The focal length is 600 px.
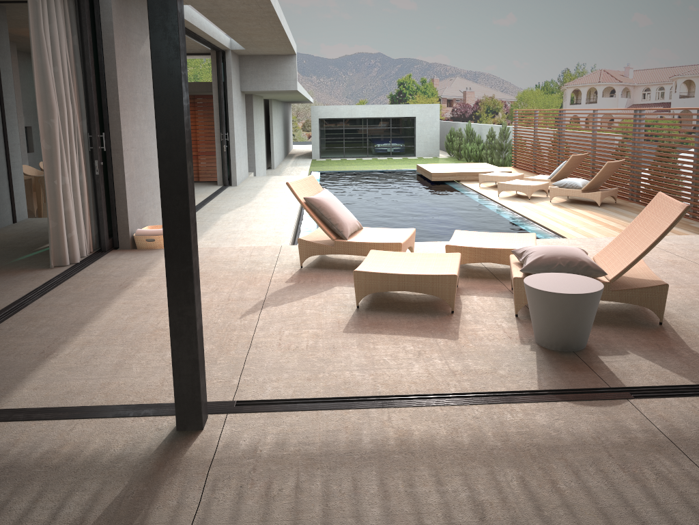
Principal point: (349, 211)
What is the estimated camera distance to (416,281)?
444cm

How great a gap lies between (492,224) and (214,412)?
7142mm

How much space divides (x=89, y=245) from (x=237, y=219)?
3838 millimetres

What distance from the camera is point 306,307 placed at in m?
4.62

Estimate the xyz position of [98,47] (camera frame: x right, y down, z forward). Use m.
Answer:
(-2.65, -1.73, 6.36)

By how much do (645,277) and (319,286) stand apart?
2530 mm

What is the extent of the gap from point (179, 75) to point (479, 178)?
12030 mm

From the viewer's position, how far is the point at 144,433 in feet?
9.16

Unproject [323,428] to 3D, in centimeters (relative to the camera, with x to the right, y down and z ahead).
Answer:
(-12, 101, 281)

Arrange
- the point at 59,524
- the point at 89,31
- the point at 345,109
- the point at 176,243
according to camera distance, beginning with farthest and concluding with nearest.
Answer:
the point at 345,109 → the point at 89,31 → the point at 176,243 → the point at 59,524

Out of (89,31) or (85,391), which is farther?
(89,31)

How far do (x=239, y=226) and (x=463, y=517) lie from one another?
25.5 ft

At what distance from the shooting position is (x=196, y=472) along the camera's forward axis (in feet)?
8.14

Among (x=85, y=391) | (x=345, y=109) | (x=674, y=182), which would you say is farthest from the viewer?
(x=345, y=109)

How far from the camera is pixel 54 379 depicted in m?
3.43

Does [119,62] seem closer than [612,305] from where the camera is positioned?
No

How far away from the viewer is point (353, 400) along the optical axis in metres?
3.08

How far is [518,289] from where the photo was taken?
428cm

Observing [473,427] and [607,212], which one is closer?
[473,427]

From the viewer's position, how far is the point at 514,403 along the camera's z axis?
302 centimetres

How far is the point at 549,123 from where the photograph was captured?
15.4 m

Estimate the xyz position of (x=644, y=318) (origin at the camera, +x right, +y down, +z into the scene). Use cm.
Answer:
(208, 75, 426)

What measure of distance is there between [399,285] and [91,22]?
438 cm
